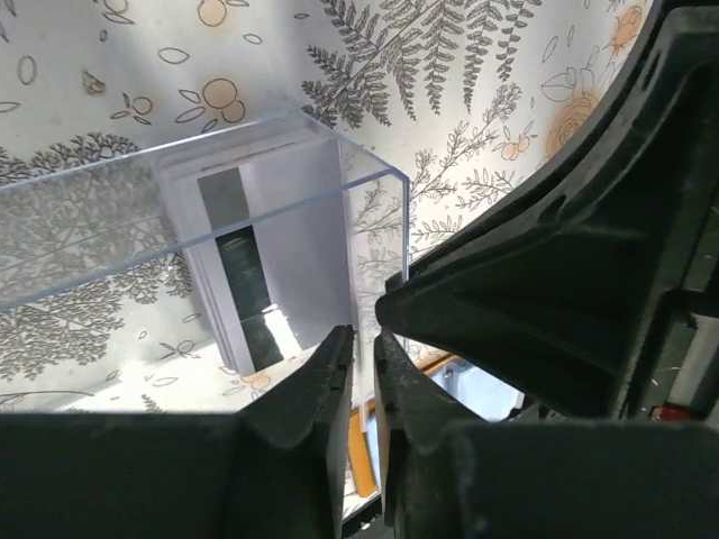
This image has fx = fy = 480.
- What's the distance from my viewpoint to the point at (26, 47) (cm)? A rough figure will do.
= 13
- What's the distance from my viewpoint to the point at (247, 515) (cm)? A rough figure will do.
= 4
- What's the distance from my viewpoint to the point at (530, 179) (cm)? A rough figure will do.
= 14
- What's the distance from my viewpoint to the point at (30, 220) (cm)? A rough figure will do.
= 15
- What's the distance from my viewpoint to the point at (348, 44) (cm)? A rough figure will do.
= 17
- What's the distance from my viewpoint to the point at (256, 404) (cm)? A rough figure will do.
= 9
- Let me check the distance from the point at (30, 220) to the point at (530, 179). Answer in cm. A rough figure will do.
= 15
